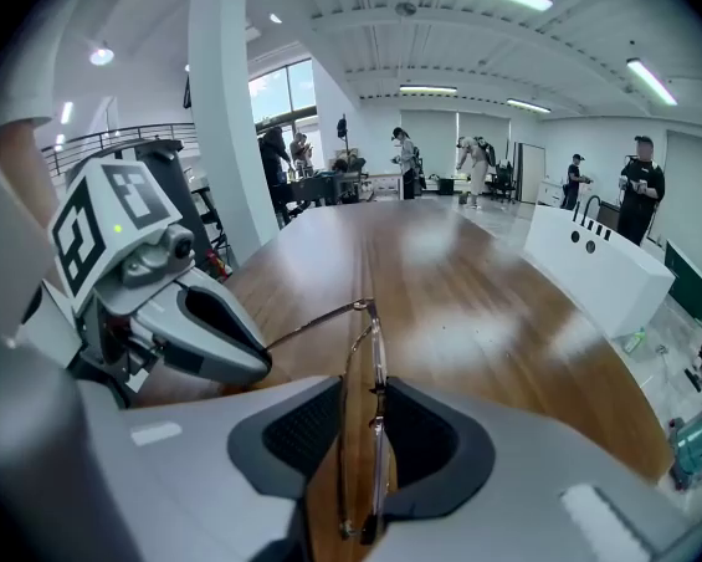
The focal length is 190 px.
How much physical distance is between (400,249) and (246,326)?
305 mm

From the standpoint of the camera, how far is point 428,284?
10.21 inches

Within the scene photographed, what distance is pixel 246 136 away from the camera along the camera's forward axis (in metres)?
0.768

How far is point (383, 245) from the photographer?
0.390m

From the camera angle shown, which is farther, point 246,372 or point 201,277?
point 201,277

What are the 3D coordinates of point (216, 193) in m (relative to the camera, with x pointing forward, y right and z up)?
(0.852, -0.728, 0.472)

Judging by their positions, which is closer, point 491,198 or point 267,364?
point 267,364

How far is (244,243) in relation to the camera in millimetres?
1002

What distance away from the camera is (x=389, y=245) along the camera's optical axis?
1.267 ft

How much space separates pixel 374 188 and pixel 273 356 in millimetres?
5697

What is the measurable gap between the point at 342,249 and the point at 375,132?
5659 millimetres

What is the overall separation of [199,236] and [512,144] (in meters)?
7.118

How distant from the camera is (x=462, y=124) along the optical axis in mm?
3811

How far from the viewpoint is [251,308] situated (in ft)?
0.863

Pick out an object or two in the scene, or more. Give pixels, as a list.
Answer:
- white counter (597, 275)

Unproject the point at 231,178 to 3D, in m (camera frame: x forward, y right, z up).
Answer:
(0.798, -0.603, 0.513)

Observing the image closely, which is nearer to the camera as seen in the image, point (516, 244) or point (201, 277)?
point (201, 277)

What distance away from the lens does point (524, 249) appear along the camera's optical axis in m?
1.756
